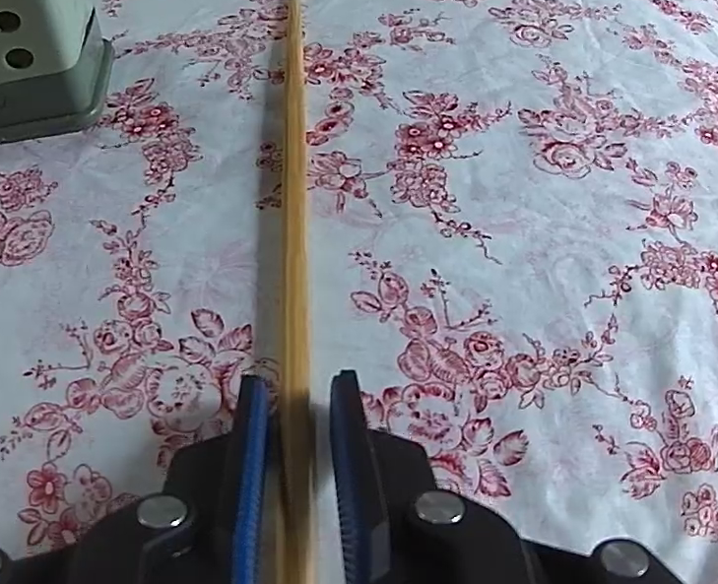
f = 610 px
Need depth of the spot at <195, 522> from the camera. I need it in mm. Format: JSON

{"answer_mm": 78}

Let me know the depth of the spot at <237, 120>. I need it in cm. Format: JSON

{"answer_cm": 19.1}

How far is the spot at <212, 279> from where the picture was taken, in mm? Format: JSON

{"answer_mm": 152}

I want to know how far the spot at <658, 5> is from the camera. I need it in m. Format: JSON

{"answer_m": 0.269}

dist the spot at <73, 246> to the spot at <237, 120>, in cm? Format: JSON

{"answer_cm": 6.9}

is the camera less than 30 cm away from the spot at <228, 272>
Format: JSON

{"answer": true}

